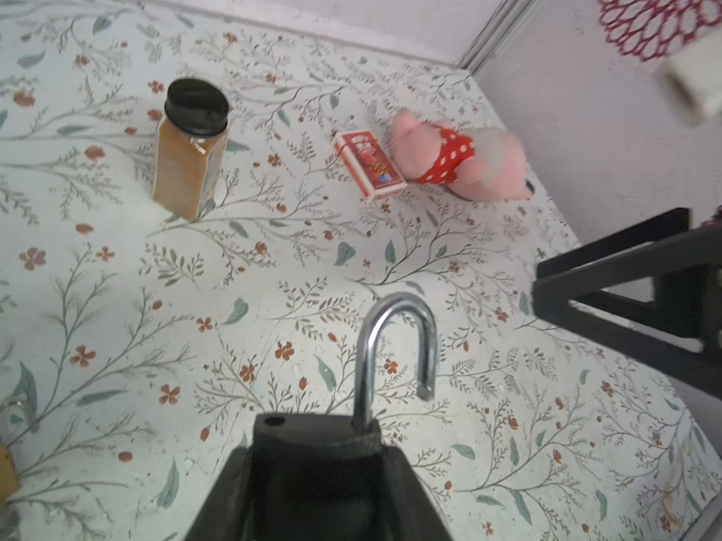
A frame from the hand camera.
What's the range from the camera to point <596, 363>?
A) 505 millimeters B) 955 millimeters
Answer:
A) 505 millimeters
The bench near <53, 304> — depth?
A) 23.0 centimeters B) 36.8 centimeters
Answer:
A) 23.0 centimeters
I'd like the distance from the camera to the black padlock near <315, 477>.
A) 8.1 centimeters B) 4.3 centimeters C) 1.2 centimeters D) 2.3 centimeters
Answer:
A) 8.1 centimeters
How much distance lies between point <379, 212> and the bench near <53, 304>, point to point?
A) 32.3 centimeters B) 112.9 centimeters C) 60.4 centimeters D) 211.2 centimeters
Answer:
A) 32.3 centimeters
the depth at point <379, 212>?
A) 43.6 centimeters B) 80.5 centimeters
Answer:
A) 43.6 centimeters
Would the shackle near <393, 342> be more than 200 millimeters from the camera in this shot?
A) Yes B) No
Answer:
A) Yes
